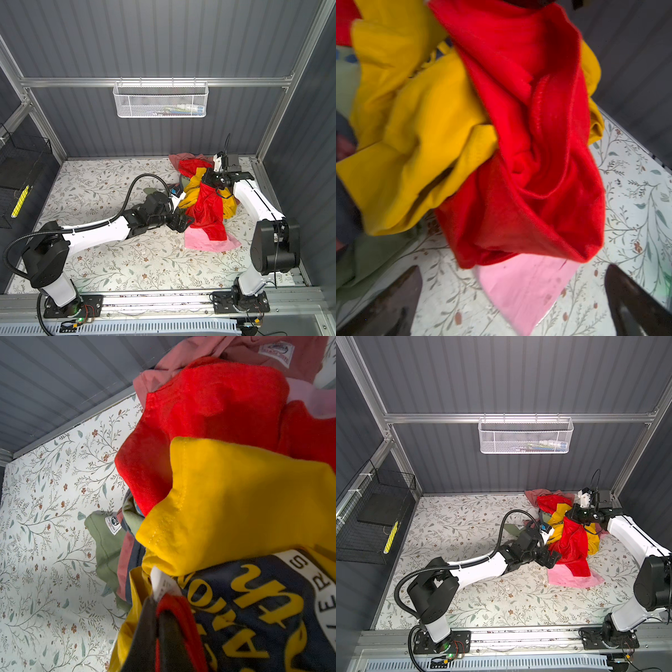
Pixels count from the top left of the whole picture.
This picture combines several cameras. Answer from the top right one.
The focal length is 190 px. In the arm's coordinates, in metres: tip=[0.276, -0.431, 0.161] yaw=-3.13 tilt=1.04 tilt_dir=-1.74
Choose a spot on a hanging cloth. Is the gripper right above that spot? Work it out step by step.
Hanging cloth: at (534, 145)
Going straight down, the gripper lands at: (473, 285)
Offset right in the picture ≈ 0.014 m
Offset up in the picture ≈ 0.073 m
Picture right, in the arm's axes = (cos(yaw), sin(yaw)) = (cos(-3.13), sin(-3.13)) = (-1.000, -0.012)
Picture up, in the arm's axes = (-sin(yaw), cos(yaw)) = (0.012, -1.000)
Move = offset right · picture right + offset up · picture up = 0.014 · (-1.000, -0.012) + 0.073 · (0.012, -1.000) = (-0.013, -0.073) m
Goal = tip + move = (0.276, -0.431) + (-0.013, -0.073) = (0.263, -0.504) m
Distance to move = √((-0.013)² + (-0.073)²) = 0.074 m
Lined up (within 0.02 m)? 0.074 ≥ 0.02, so no
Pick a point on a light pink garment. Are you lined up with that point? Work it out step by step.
Light pink garment: at (523, 293)
Going straight down, the gripper lands at: (473, 285)
Offset right in the picture ≈ 0.059 m
Offset up in the picture ≈ -0.008 m
Picture right, in the arm's axes = (cos(yaw), sin(yaw)) = (cos(-3.13), sin(-3.13)) = (-1.000, -0.012)
Picture up, in the arm's axes = (-sin(yaw), cos(yaw)) = (0.012, -1.000)
Move = offset right · picture right + offset up · picture up = 0.059 · (-1.000, -0.012) + (-0.008) · (0.012, -1.000) = (-0.059, 0.007) m
Goal = tip + move = (0.276, -0.431) + (-0.059, 0.007) = (0.217, -0.424) m
Distance to move = √((-0.059)² + 0.007²) = 0.059 m
Lined up (within 0.02 m)? 0.059 ≥ 0.02, so no
